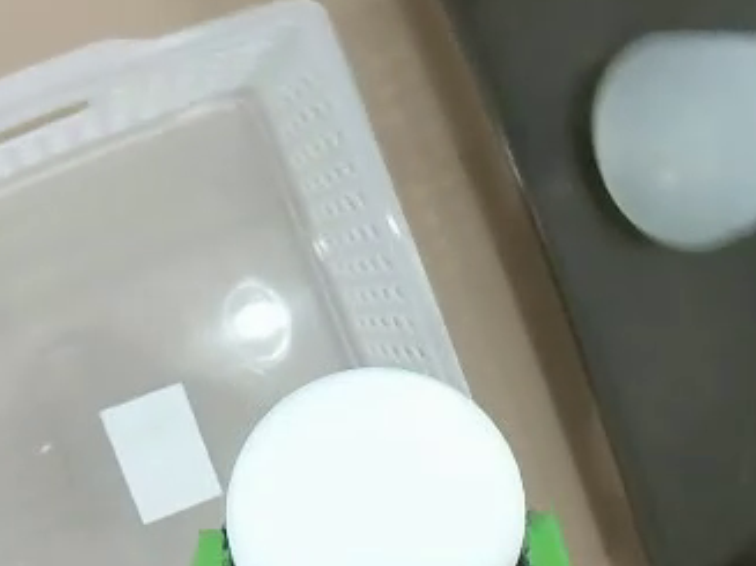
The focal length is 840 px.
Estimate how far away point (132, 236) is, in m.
0.324
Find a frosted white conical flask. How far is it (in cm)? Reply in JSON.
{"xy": [724, 130], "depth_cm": 30.7}
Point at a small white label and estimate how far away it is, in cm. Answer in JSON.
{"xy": [153, 430], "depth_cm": 33.0}
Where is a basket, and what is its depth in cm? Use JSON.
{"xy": [31, 324], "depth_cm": 31.4}
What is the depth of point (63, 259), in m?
0.316
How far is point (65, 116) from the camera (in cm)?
27.4
